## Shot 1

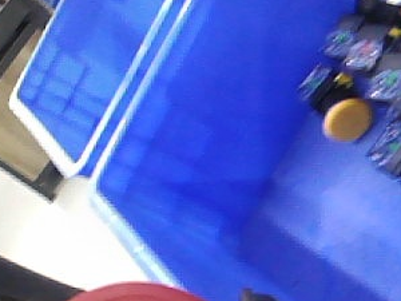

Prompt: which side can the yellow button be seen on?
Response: right

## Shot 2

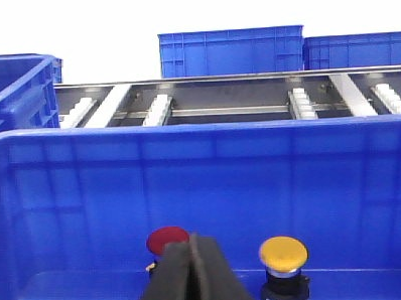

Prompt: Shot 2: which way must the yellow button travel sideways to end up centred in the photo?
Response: left

